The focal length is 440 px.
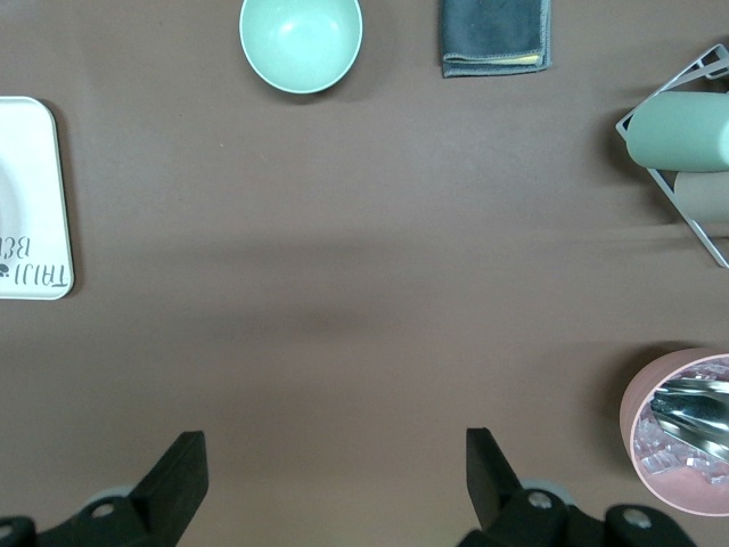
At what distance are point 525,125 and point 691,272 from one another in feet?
0.915

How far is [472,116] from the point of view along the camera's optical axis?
0.532 metres

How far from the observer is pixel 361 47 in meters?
0.527

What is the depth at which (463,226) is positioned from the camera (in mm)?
557

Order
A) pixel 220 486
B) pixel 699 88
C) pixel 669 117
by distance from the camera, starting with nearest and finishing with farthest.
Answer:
pixel 669 117
pixel 699 88
pixel 220 486

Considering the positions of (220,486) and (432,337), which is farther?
(220,486)

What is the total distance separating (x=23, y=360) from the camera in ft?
2.098

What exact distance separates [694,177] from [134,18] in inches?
26.31

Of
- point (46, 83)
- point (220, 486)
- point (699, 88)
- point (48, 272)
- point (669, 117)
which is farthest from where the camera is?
point (220, 486)

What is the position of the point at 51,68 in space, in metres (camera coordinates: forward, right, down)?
(0.559, -0.403, -0.264)

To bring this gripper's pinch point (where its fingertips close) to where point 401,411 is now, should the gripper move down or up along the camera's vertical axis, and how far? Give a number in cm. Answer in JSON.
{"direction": "down", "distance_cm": 12.9}

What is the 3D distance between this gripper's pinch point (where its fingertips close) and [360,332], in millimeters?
429

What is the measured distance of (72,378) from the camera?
0.639m

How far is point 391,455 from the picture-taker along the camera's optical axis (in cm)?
62.2

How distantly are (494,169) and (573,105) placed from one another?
11.6 centimetres

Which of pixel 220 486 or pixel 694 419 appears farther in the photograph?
pixel 220 486

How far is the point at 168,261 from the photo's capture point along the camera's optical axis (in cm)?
59.4

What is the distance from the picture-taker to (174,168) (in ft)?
1.872

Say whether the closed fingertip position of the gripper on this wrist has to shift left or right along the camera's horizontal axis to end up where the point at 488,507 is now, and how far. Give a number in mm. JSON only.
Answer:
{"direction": "right", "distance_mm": 45}

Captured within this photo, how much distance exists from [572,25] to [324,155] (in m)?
0.326

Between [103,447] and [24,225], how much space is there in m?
0.340

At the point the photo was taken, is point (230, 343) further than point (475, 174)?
Yes

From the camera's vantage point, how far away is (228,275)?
0.591 metres

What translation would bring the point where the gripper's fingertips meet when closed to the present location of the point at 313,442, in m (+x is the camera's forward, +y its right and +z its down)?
(0.463, -0.066, 0.179)

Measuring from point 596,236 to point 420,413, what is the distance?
1.065 feet

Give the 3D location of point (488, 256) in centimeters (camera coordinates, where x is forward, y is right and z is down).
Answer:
(56.2, 15.4, -2.3)

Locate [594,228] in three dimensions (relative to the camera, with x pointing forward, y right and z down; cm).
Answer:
(54.5, 28.2, -5.8)
